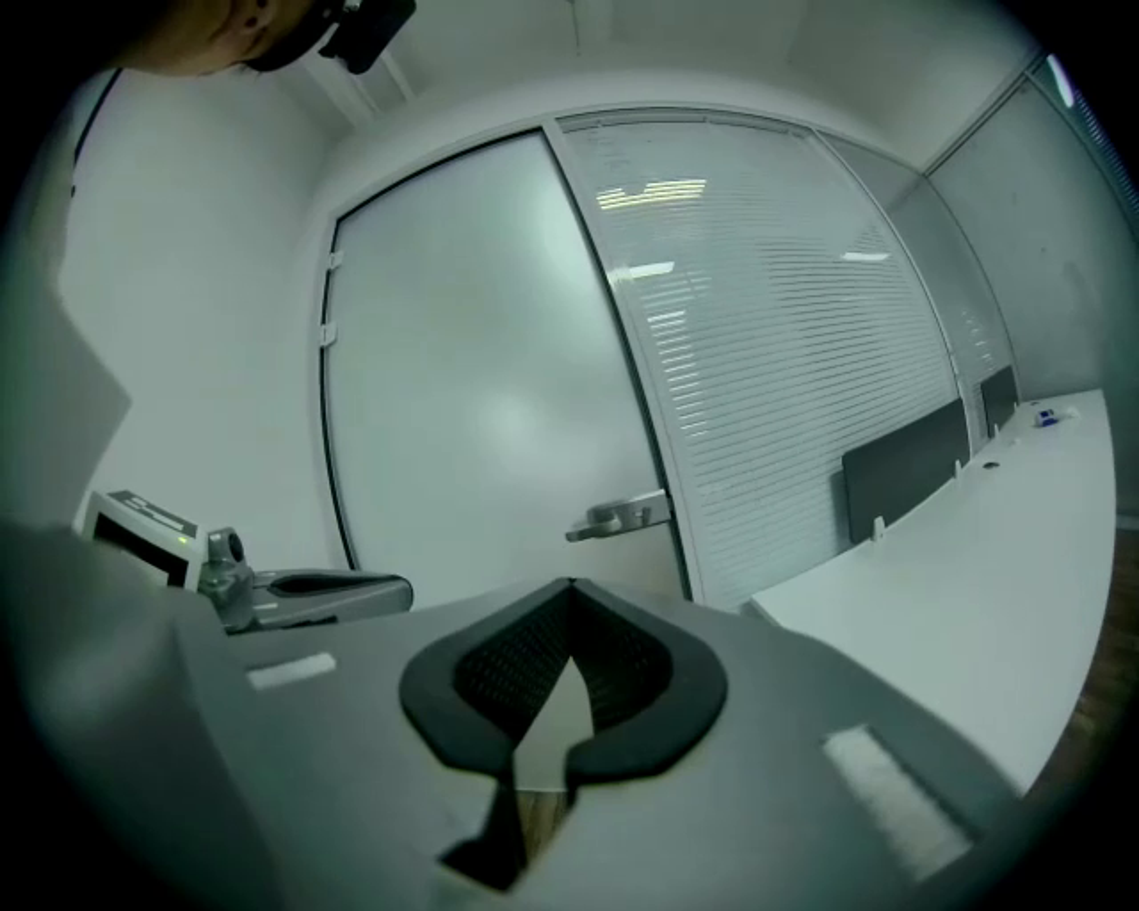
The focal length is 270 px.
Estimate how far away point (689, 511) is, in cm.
51.3
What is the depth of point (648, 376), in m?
0.53
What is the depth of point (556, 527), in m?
0.57
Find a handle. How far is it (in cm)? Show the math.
Position in the image: (623, 520)
Edge pixels: (569, 529), (668, 505)
Span in pixels = √((668 - 569)² + (529 - 505)²) = 102 px
Actual span ≈ 21.3 cm
Depth = focal length · actual span / span in pixels = 270 · 21.3 / 102 = 56.4 cm
